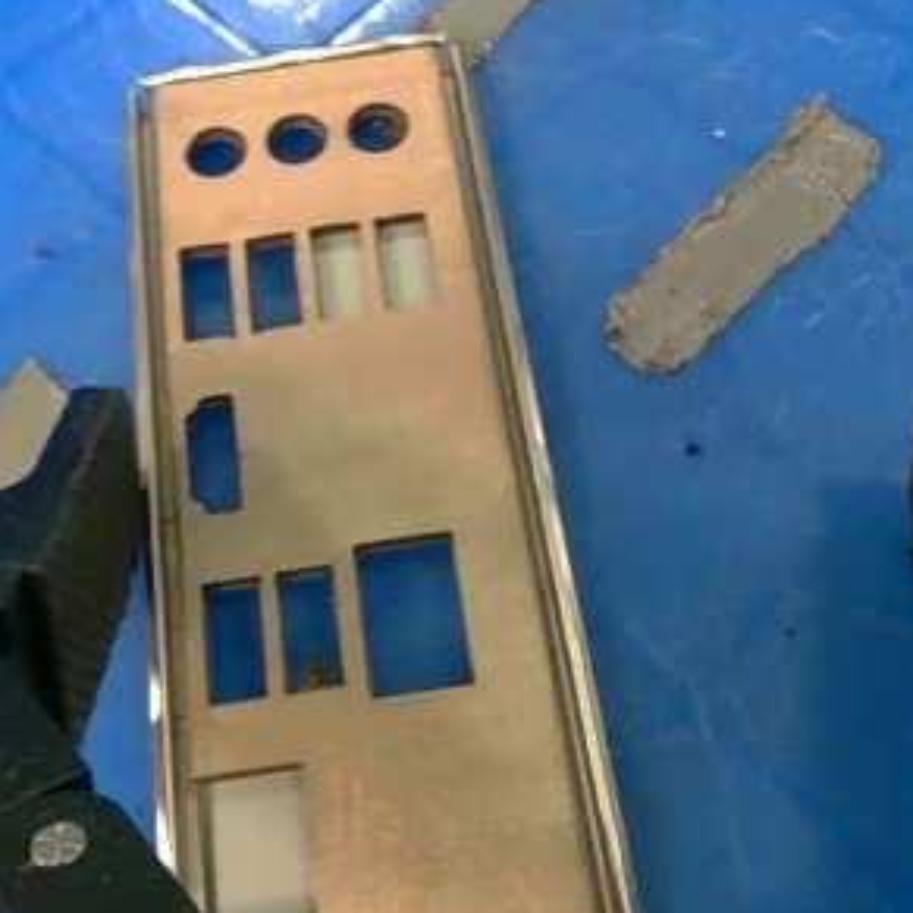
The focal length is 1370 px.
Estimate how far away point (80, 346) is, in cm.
18.1
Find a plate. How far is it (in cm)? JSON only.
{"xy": [362, 560], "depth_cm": 16.2}
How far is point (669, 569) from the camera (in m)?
0.161
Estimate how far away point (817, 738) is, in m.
0.150
